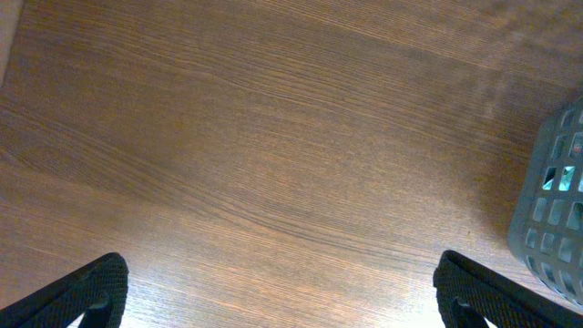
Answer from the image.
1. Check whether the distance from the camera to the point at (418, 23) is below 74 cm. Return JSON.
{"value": true}
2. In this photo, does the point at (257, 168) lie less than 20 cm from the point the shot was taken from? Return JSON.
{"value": false}
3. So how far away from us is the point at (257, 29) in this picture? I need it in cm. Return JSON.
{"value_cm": 37.1}
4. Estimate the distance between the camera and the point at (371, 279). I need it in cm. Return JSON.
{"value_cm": 36.7}
